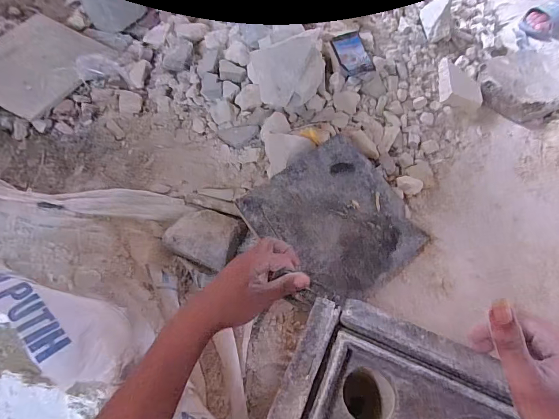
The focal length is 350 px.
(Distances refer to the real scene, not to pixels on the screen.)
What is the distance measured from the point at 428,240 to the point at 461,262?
6.5 cm

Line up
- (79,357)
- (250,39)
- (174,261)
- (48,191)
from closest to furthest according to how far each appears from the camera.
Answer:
(79,357), (174,261), (48,191), (250,39)

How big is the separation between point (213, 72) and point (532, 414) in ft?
2.40

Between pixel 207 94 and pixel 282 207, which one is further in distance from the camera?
pixel 207 94

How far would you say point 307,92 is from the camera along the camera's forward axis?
2.183ft

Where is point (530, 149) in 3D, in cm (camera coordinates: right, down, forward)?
(52.6, -12.6, 71.3)

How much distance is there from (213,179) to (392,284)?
370mm

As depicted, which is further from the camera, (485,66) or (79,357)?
(485,66)

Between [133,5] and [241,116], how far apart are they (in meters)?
0.43

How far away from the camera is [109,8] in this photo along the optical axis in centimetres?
80.7

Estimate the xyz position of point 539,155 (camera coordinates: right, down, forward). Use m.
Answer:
(0.535, -0.110, 0.699)

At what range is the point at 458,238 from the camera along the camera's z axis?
61.4 centimetres

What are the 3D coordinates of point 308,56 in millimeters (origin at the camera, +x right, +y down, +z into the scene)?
(52, -270, 616)

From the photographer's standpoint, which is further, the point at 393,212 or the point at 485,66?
the point at 485,66

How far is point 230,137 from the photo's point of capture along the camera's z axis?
0.70 m

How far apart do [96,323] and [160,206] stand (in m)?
0.26

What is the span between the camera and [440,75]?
2.500 ft

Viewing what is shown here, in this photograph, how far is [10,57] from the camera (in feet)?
2.59

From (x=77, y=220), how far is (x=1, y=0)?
743 millimetres

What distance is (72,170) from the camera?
2.210 ft

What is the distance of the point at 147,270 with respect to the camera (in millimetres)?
562

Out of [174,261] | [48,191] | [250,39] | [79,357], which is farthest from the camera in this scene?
[250,39]

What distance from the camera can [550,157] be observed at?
69.3 cm
